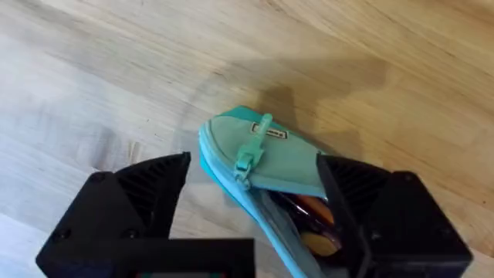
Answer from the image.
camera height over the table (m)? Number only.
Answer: 0.294
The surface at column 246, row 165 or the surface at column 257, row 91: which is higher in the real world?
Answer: surface at column 246, row 165
